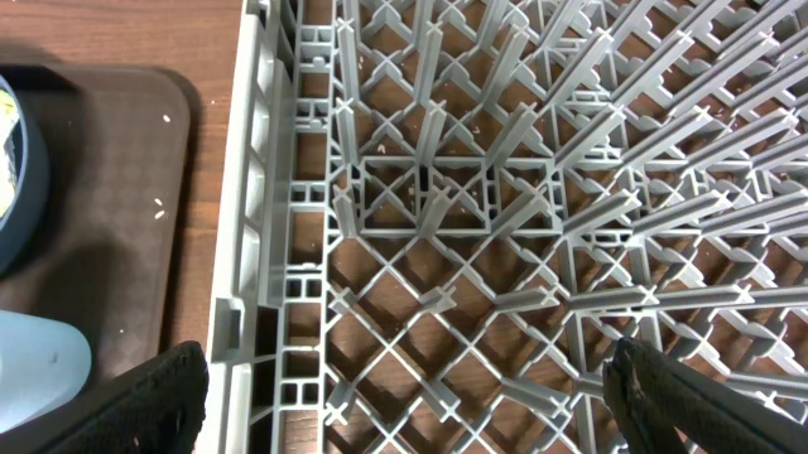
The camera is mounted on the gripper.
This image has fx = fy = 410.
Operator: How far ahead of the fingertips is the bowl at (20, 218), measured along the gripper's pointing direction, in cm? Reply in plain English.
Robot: Along the gripper's pointing direction, the bowl at (20, 218) lies ahead of the fingertips by 15.7 cm.
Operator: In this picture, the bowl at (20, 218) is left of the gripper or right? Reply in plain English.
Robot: The lateral correction needed for the bowl at (20, 218) is to the left.
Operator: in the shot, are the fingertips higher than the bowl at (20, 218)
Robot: No.
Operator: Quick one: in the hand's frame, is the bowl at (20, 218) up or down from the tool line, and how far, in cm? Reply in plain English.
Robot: For the arm to point straight at the bowl at (20, 218), its up/down shift in the gripper's own frame is 3.0 cm down.
